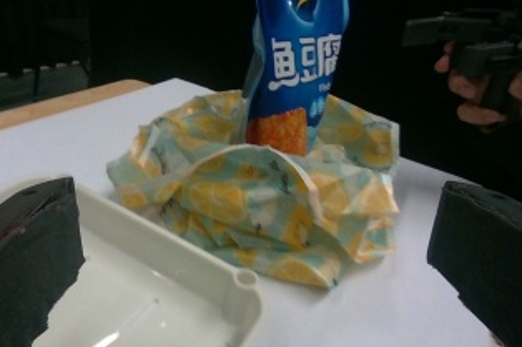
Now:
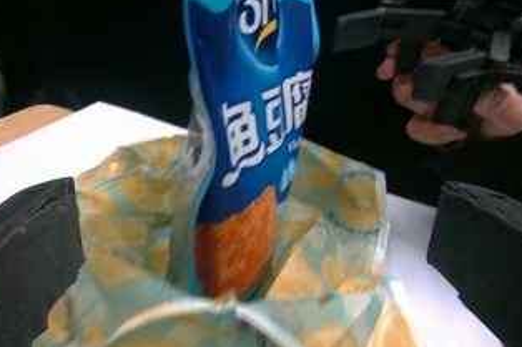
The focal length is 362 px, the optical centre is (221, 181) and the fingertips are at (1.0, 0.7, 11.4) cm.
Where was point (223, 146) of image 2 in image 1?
[269, 62]
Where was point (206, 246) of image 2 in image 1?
[255, 137]
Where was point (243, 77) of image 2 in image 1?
[287, 24]
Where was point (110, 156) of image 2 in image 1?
[187, 103]
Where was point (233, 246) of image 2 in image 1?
[272, 141]
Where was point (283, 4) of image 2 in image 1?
out of view
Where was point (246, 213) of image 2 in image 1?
[283, 117]
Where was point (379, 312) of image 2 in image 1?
[367, 181]
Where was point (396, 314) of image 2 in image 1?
[380, 186]
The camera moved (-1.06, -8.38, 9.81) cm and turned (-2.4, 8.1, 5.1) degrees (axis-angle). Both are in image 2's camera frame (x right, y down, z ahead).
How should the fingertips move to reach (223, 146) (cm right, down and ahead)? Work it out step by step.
Same point in image 1: (269, 62)
Lens distortion: small
With the camera's turn undone = (269, 62) rotated by (2.4, -8.1, -5.1) degrees = (206, 44)
Shift in y = 44 - 146 = -102 px
Pixels from centre = 44 - 181 = -137 px
Depth = (focal length * move down - pixels from centre * move ahead) / shift = (362 * (-8.38) - (-137) * 9.81) / (-102) = (-3033.56 - (-1343.97)) / (-102) = -1689.59 / (-102) = 16.6 cm
Right of the camera = (x - centre x) * depth / focal length = (223 - 221) * 16.6 / 362 = 0.1 cm
Down from the camera = (y - centre y) * depth / focal length = (146 - 181) * 16.6 / 362 = -1.6 cm
From the fingertips = (right, down, depth) - fingertips = (0.1, -1.6, 16.6) - (1.0, 0.7, 11.4) = (-0.9, -2.3, 5.2) cm
Between the fingers? no
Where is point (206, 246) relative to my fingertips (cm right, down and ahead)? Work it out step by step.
Same point in image 1: (255, 137)
Lens distortion: small
With the camera's turn undone = (255, 137) rotated by (2.4, -8.1, -5.1) degrees = (199, 121)
Shift in y = 121 - 246 = -125 px
Pixels from centre = 121 - 181 = -60 px
Depth = (focal length * move down - pixels from centre * move ahead) / shift = (362 * (-8.38) - (-60) * 9.81) / (-125) = (-3033.56 - (-588.6)) / (-125) = -2444.96 / (-125) = 19.6 cm
Right of the camera = (x - centre x) * depth / focal length = (206 - 221) * 19.6 / 362 = -0.8 cm
Down from the camera = (y - centre y) * depth / focal length = (246 - 181) * 19.6 / 362 = 3.5 cm
From the fingertips = (right, down, depth) - fingertips = (-0.8, 3.5, 19.6) - (1.0, 0.7, 11.4) = (-1.8, 2.8, 8.2) cm
Between the fingers? no
